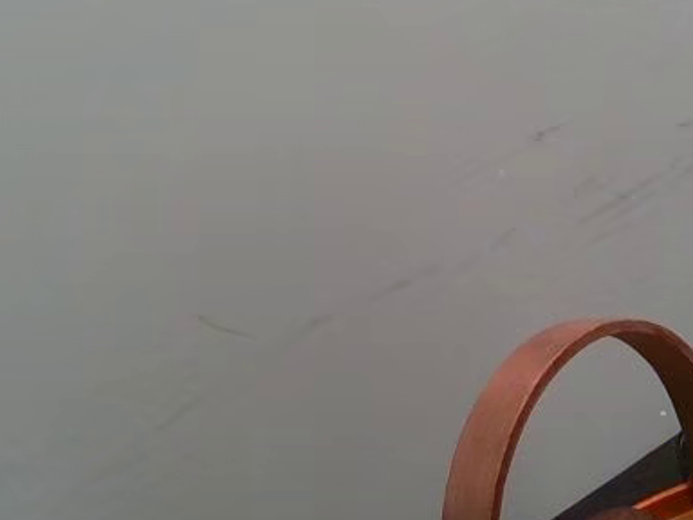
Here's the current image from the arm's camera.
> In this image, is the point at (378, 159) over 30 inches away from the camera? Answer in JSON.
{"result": false}
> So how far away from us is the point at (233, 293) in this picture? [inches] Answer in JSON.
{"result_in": 15.5}
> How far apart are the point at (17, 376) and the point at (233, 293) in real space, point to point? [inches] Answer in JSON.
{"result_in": 4.5}
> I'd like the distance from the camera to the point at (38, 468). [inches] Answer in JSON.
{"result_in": 15.3}
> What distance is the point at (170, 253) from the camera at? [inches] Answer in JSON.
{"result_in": 15.1}
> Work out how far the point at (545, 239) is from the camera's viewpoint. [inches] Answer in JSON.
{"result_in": 16.7}
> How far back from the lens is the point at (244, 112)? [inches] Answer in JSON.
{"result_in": 14.9}
